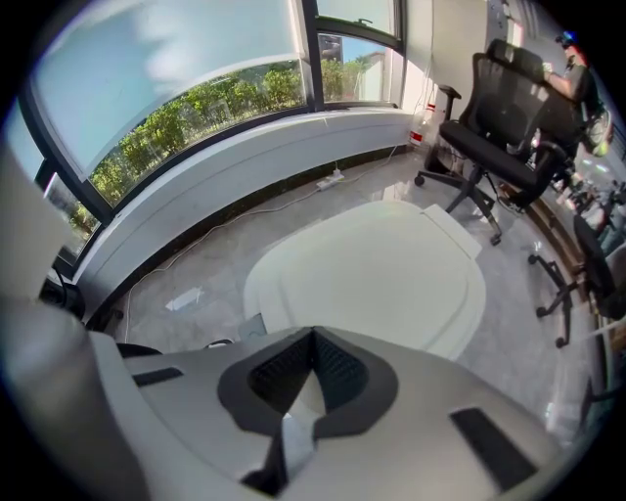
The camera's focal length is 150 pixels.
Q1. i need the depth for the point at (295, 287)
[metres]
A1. roughly 0.143 metres

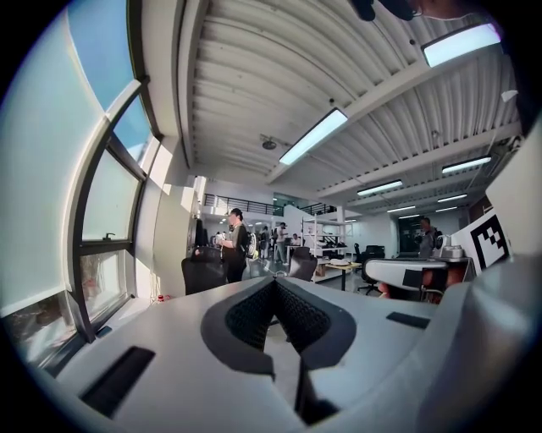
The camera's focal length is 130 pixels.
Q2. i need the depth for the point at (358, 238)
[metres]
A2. roughly 4.740 metres

